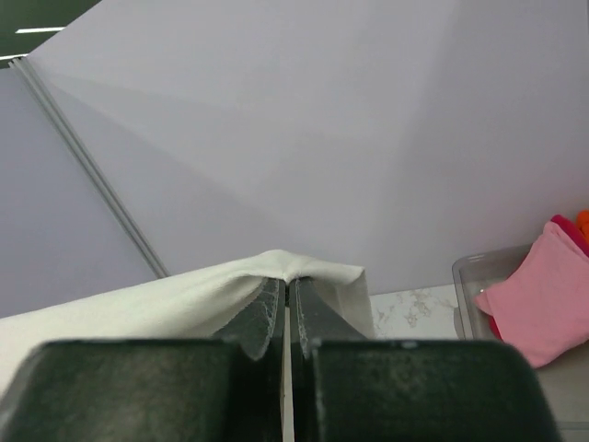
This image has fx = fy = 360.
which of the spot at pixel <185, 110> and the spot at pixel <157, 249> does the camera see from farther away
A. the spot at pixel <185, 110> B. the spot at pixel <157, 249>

B

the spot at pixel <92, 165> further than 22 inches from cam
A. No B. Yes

B

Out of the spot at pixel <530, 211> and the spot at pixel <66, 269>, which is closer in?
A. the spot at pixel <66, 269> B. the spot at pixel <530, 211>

B

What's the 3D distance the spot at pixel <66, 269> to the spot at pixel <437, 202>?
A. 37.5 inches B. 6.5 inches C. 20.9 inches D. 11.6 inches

A

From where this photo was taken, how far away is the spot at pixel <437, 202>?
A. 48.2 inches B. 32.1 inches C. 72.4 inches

B

